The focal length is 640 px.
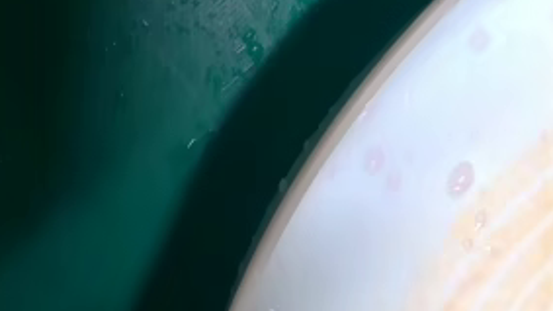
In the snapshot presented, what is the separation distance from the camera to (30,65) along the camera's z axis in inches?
3.29

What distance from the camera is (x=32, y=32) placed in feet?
0.272

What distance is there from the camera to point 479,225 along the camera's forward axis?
0.104 metres

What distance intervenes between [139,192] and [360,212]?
33mm

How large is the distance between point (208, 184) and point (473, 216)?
0.042 m

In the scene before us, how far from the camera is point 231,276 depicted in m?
0.099

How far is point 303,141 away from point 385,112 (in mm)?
12

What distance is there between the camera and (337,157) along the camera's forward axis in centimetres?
9.4

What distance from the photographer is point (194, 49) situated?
90 millimetres

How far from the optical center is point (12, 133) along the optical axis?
8.5 cm

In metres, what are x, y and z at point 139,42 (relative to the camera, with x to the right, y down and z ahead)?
(-0.019, -0.015, 0.087)

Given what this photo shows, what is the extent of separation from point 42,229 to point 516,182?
0.240 ft

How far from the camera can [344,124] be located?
94 millimetres

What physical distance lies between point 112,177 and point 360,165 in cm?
3.6

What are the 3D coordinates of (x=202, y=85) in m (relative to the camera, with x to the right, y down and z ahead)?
(-0.011, -0.010, 0.091)

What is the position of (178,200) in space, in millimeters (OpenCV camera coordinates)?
(-15, 7, 94)

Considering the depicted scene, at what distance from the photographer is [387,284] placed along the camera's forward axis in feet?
0.330

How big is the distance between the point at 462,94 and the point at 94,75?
0.053 m
